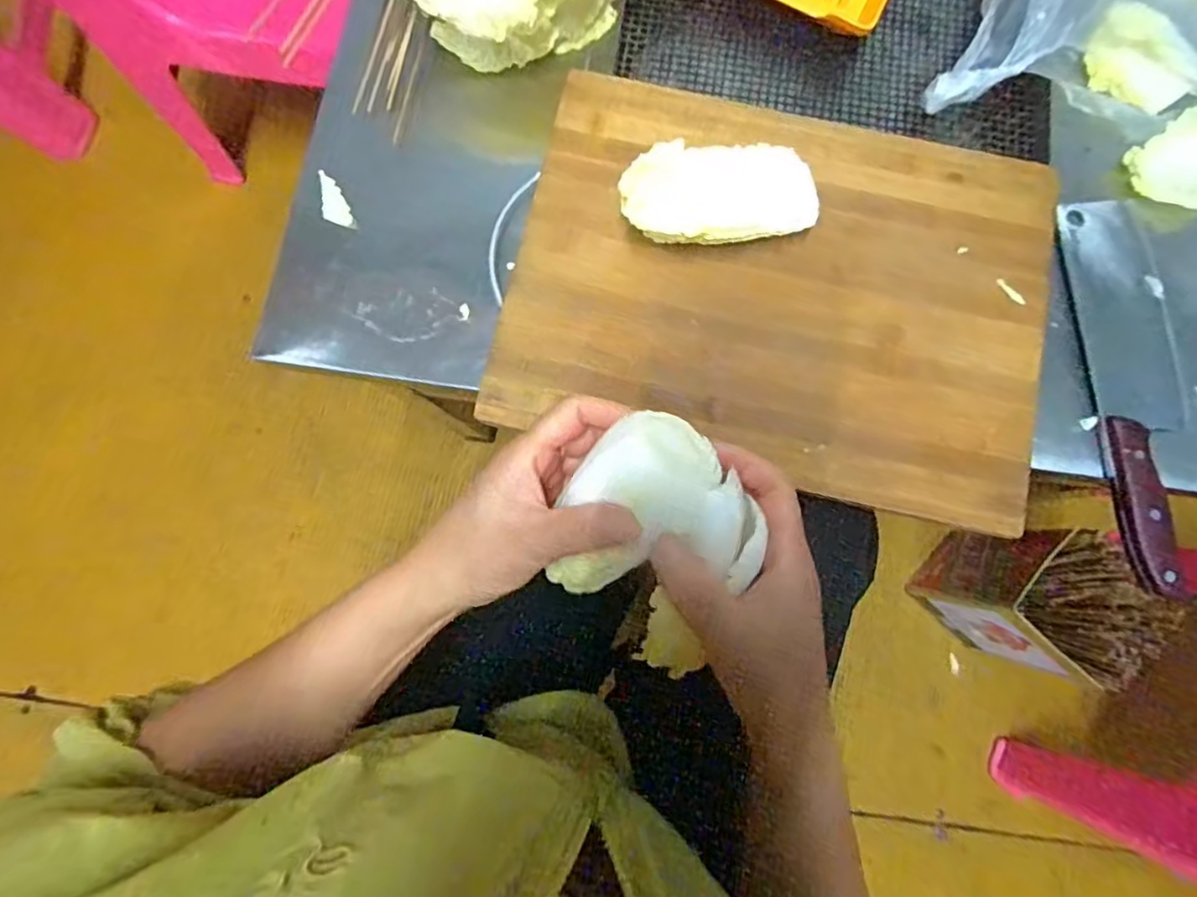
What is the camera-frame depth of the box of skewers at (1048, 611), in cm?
74.7
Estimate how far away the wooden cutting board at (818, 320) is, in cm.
45.0
